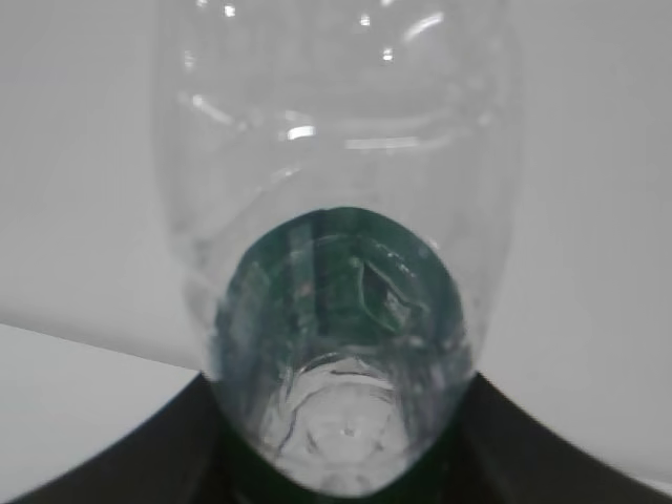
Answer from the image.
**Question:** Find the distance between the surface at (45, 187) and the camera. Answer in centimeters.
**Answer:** About 63.3 centimeters from the camera.

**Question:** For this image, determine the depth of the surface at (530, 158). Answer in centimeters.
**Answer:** Depth: 45.3 centimeters.

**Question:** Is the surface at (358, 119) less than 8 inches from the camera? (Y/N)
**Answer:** N

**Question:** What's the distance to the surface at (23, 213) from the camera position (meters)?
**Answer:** Roughly 0.655 meters.

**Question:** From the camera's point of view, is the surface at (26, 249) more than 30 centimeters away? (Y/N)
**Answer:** Y

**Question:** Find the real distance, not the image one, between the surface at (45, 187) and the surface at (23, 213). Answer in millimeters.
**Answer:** Around 55 millimeters.

